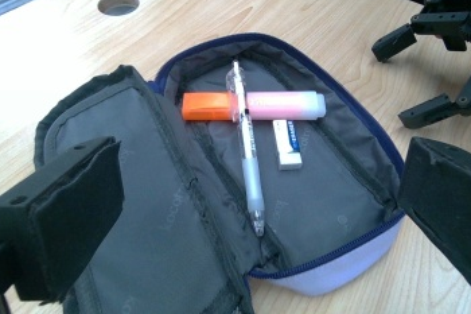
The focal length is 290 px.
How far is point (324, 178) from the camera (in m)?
0.230
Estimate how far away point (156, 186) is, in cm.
19.3
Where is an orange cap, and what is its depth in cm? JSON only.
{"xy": [207, 107], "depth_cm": 24.3}
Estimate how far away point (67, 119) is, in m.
0.227
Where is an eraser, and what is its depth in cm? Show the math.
Pixel: (287, 144)
Opposite edges: (275, 146), (297, 142)
Size in the image = √((297 − 275)² + (146 − 142)²) = 22 px
Physical size ≈ 1.7 cm
Distance from the camera = focal length × physical size ÷ size in the image = 290 × 1.7 ÷ 22 = 22.4 cm
